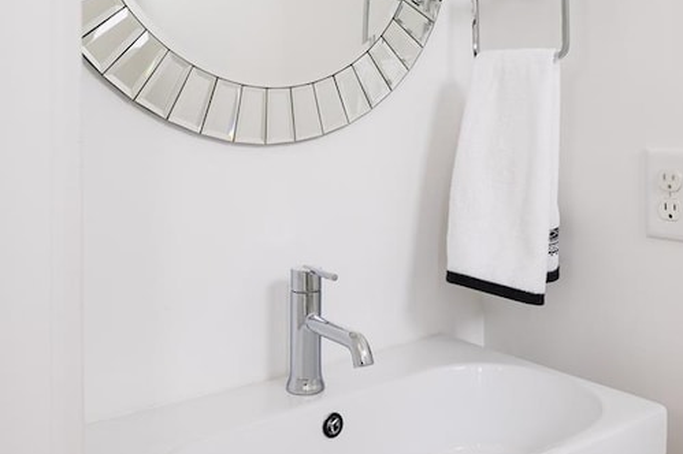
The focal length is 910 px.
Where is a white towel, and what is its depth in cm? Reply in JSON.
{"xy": [508, 177], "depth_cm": 133.0}
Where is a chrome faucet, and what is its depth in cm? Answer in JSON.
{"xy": [315, 332], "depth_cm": 118.4}
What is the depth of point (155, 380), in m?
1.149
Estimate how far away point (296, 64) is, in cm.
127.6
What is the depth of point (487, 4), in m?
1.495
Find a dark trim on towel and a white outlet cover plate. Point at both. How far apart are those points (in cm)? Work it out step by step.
Dark trim on towel: pixel (501, 287), depth ~ 130.9 cm
White outlet cover plate: pixel (665, 196), depth ~ 124.5 cm
Difference in the image plane ~ 25.7 cm
Depth difference = 130.9 - 124.5 = 6.4 cm
Total distance = sqrt(difference in the image plane**2 + depth difference**2) = sqrt(25.7**2 + 6.4**2) = 26.5 cm
